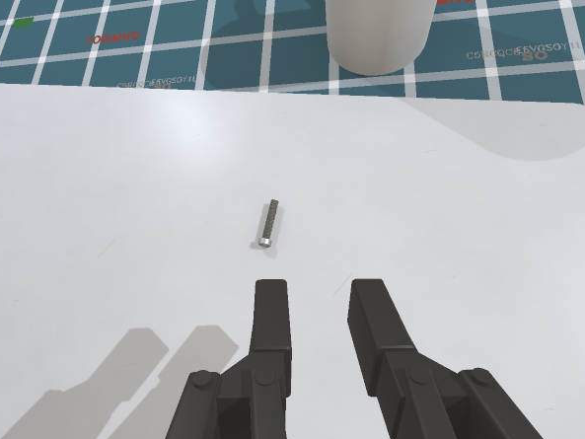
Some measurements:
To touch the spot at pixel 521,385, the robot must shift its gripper 102mm right, 62mm down and 15mm forward.
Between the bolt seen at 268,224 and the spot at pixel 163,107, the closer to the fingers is the bolt seen at 268,224.
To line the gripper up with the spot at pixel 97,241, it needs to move 132mm left.
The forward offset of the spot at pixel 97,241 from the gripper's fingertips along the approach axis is 109mm.
